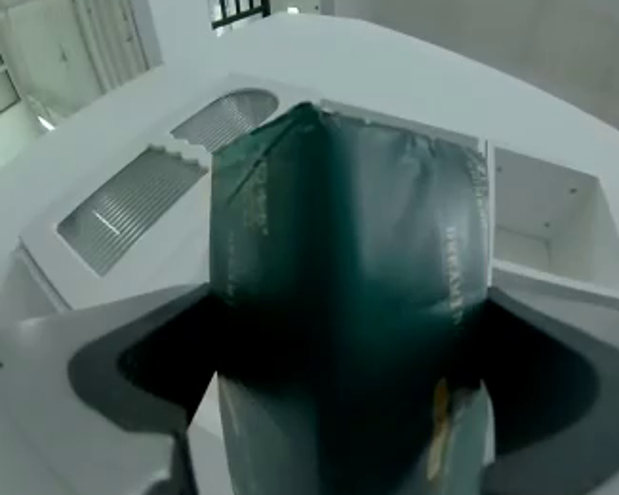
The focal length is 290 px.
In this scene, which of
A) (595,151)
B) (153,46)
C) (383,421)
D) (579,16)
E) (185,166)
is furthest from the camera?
(579,16)

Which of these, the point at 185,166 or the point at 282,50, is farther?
the point at 282,50

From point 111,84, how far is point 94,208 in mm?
2402

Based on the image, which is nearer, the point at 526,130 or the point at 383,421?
the point at 383,421

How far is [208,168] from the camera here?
0.49m

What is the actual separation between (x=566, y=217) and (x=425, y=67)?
1169 mm

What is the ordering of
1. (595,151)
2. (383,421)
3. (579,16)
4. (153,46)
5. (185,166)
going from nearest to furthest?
1. (383,421)
2. (185,166)
3. (595,151)
4. (153,46)
5. (579,16)

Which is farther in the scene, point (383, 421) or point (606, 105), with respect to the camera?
point (606, 105)

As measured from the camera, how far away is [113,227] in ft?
1.42

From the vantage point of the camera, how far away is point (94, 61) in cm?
179.0

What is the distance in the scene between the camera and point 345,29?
66.75 inches

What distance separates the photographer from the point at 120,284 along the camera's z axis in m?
0.37

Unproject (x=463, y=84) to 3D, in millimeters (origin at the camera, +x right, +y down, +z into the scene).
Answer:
(763, -770, 1126)

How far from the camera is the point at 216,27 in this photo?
1743 mm

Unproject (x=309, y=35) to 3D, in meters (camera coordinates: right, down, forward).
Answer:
(-0.040, -1.432, 1.614)

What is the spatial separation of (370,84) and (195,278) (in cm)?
109.7

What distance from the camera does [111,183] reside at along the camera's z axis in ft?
1.60

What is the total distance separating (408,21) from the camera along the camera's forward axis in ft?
9.37

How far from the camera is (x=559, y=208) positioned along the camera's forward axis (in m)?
0.53

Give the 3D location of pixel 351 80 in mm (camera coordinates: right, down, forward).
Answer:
(179, -747, 1142)

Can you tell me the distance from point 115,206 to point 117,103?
3.603 ft

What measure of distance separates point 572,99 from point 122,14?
5.02 meters

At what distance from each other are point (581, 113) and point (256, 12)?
266.2cm
